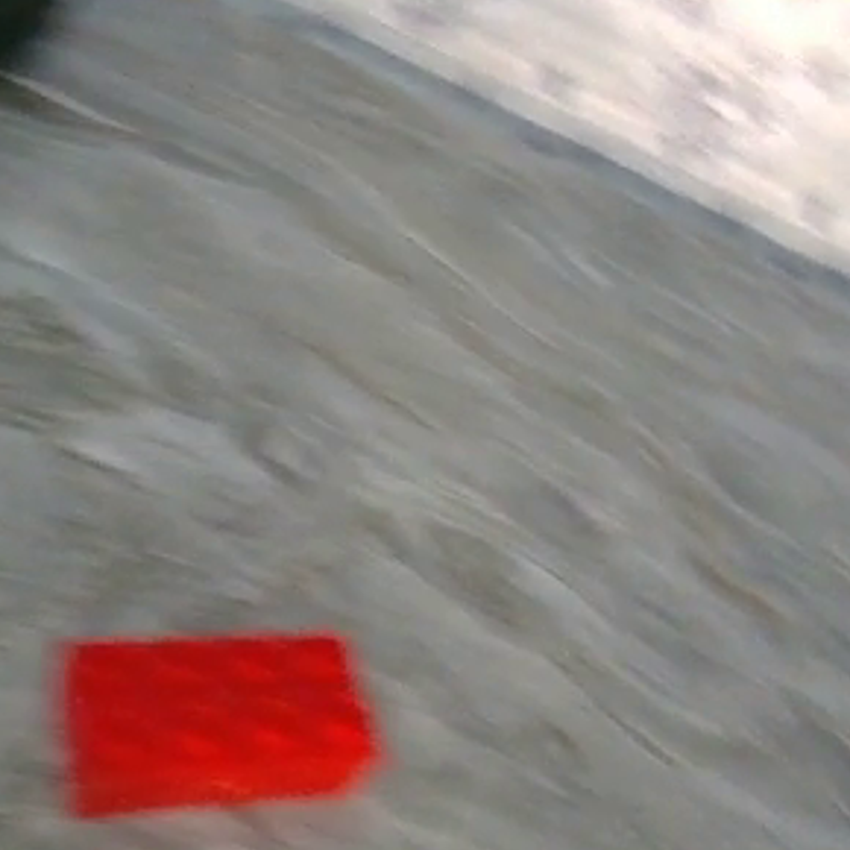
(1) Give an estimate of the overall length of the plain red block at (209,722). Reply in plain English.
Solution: It's 6.3 centimetres long.
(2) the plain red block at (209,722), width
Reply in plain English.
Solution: The plain red block at (209,722): about 3.5 centimetres.
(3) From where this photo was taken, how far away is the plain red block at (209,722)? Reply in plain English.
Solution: The camera is 23.1 centimetres from the plain red block at (209,722).
